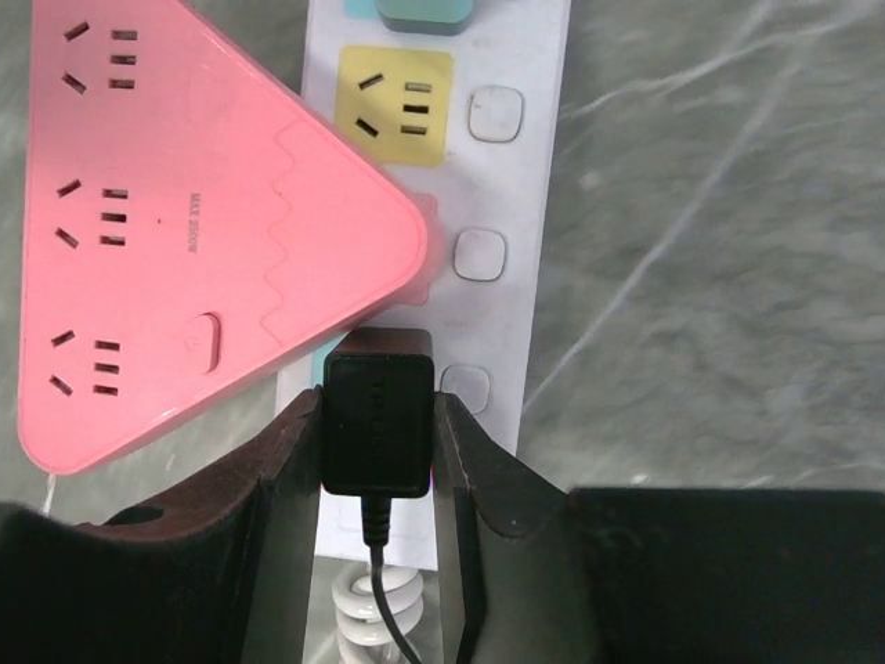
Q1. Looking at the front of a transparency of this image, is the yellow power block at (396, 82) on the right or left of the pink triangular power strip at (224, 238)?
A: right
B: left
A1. A

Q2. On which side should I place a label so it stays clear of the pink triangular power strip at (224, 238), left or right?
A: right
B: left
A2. A

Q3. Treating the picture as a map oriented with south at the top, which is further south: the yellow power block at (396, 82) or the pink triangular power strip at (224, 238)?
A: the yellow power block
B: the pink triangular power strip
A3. A

